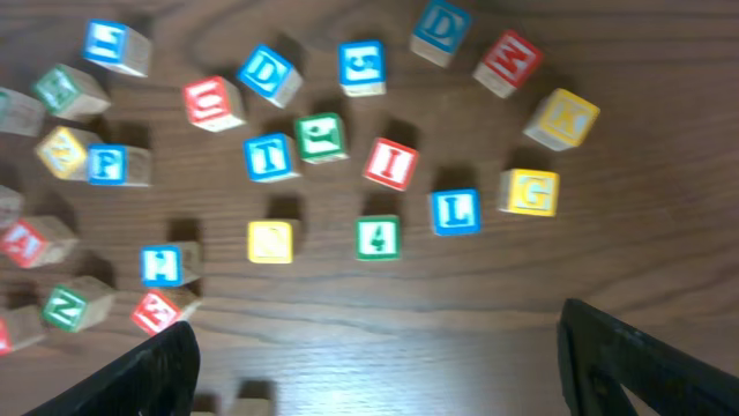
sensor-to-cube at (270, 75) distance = 0.272 meters
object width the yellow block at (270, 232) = 0.034 meters
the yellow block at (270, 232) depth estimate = 0.273 meters
